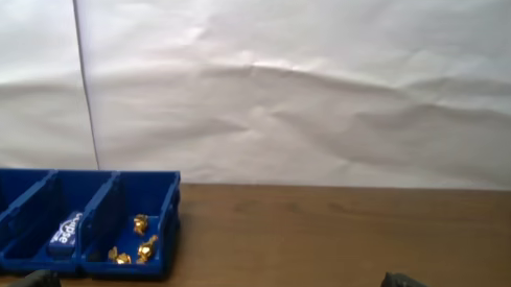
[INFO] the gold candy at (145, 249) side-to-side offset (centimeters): 11 left
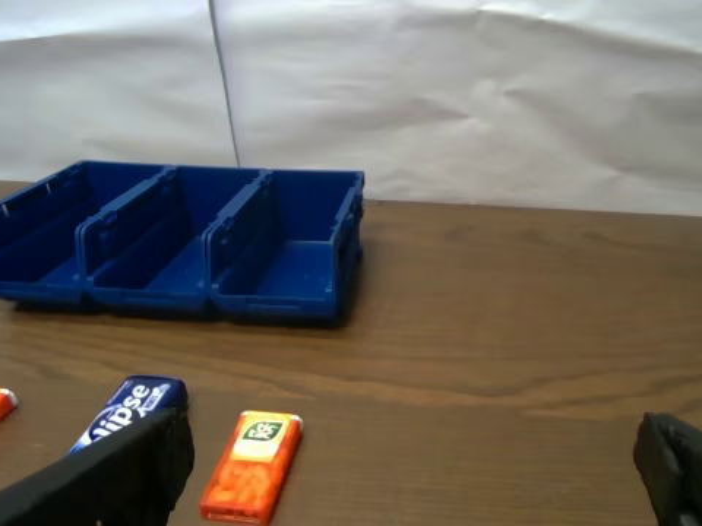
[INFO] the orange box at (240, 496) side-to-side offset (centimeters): 9 left
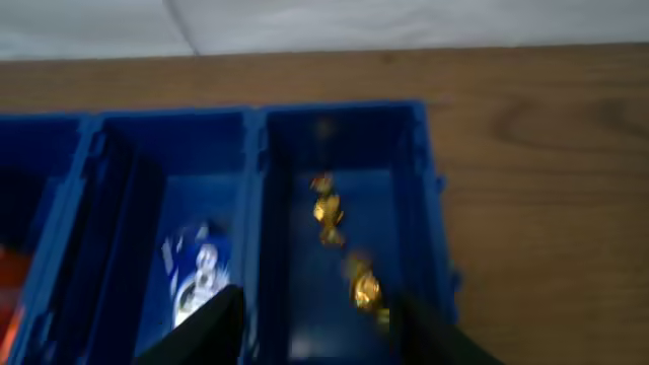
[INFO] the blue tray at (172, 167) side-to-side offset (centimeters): 12 left
